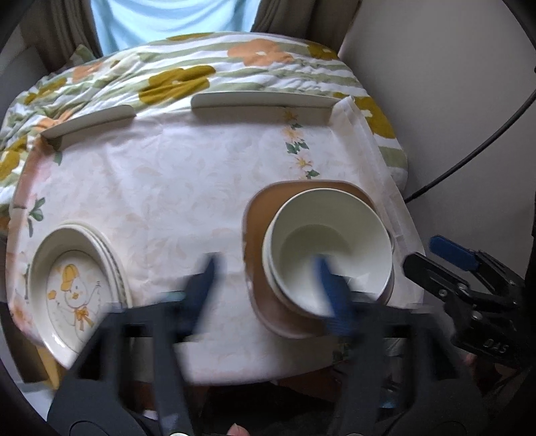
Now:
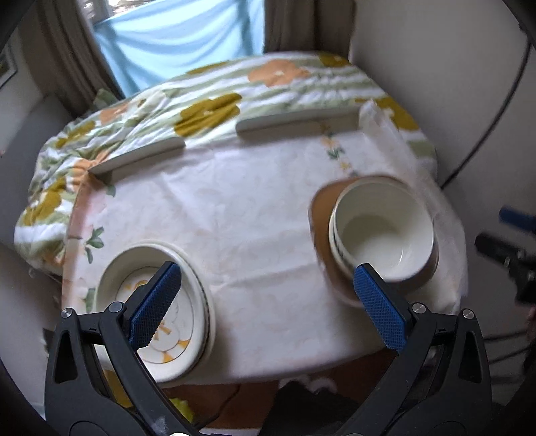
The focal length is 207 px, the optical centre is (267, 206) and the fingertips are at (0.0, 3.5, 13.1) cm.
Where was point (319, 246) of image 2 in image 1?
[250, 257]
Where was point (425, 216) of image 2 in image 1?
[385, 238]
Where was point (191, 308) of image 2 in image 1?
[110, 302]
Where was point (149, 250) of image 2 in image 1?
[75, 233]
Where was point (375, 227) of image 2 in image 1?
[323, 242]
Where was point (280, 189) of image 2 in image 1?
[223, 179]
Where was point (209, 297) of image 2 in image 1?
[128, 294]
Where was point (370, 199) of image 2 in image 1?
[323, 210]
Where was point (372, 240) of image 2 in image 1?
[317, 257]
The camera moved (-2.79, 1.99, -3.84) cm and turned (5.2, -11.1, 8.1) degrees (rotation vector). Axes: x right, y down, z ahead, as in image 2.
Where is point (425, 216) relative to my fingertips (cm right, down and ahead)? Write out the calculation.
Match in image 1: (385, 238)
Lens distortion: too large to triangulate
Estimated depth ≈ 18.9 cm
Right of the camera ≈ 18.4 cm
Down from the camera ≈ 1.2 cm
From the fingertips = (right, down, depth) - fingertips = (18.4, 1.2, 18.9) - (0.0, 3.5, 13.1) = (18.4, -2.3, 5.8) cm
Is that point where the fingertips would close? no
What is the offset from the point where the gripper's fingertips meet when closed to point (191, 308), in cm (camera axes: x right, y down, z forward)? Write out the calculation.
Match in image 1: (110, 302)
Lens distortion: too large to triangulate
Estimated depth ≈ 21.9 cm
Right of the camera ≈ -9.3 cm
Down from the camera ≈ 12.4 cm
From the fingertips = (right, down, depth) - fingertips = (-9.3, 12.4, 21.9) - (0.0, 3.5, 13.1) = (-9.3, 8.9, 8.8) cm
Is that point where the fingertips would close? no
